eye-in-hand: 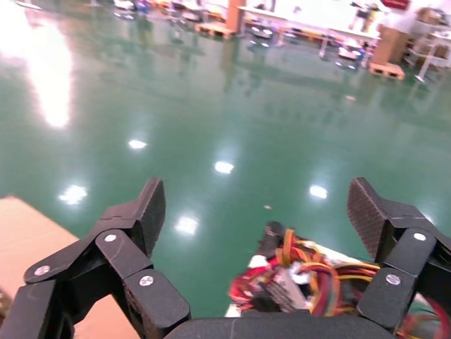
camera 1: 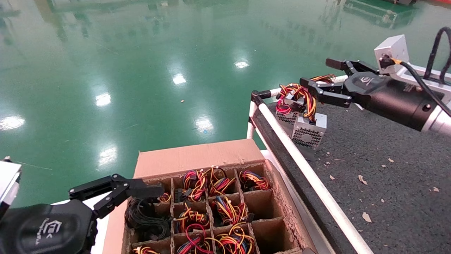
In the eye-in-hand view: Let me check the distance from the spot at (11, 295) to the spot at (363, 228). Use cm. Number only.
40.1
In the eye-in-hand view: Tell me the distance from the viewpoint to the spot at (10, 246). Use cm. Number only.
43.4
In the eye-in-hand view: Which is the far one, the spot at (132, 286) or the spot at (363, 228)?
spot at (363, 228)
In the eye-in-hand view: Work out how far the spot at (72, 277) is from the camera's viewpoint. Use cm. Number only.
9.2
